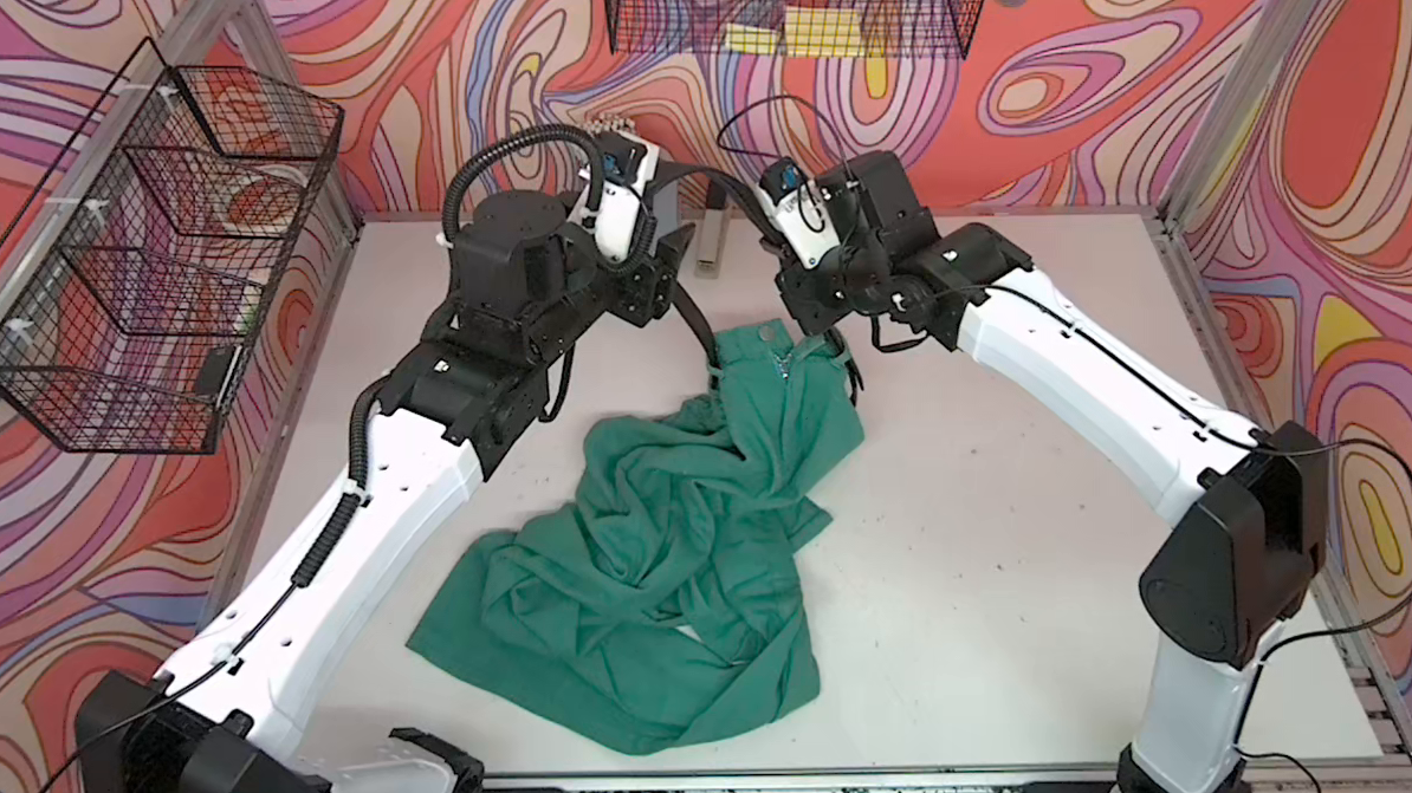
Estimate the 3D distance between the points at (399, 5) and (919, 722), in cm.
95.9
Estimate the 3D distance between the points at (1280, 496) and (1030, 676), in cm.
46.4
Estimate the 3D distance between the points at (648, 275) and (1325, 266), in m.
0.79
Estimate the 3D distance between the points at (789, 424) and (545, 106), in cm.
55.0
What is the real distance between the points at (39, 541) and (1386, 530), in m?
1.25
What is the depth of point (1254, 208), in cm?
110.0
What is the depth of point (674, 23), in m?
1.04
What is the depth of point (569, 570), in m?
0.82
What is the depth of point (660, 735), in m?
0.79
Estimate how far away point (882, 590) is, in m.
0.89
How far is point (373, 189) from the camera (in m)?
1.23
